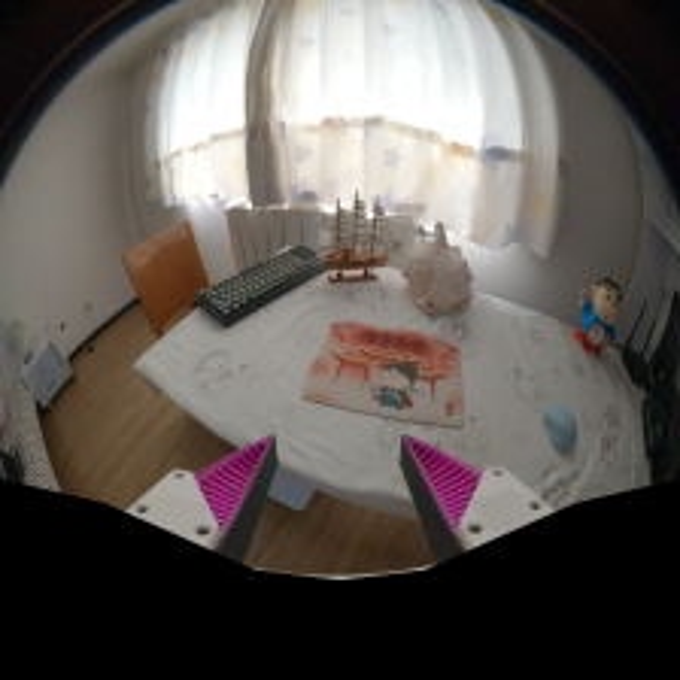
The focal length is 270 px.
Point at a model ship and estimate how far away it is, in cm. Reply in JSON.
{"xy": [356, 238], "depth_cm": 59.9}
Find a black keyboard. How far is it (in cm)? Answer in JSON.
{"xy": [259, 283], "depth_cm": 58.7}
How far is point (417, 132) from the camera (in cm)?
63.0
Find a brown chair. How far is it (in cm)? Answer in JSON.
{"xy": [165, 274], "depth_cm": 86.1}
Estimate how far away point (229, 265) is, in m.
1.42
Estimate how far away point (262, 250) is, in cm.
109.3
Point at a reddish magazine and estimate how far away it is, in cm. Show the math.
Location: (387, 371)
Opposite edges: (316, 358), (462, 385)
Span in the image = sqrt((462 - 316)^2 + (385 - 358)^2) = 148 px
Real span ≈ 26.2 cm
Depth = focal length * real span / span in the image = 270 * 26.2 / 148 = 47.8 cm
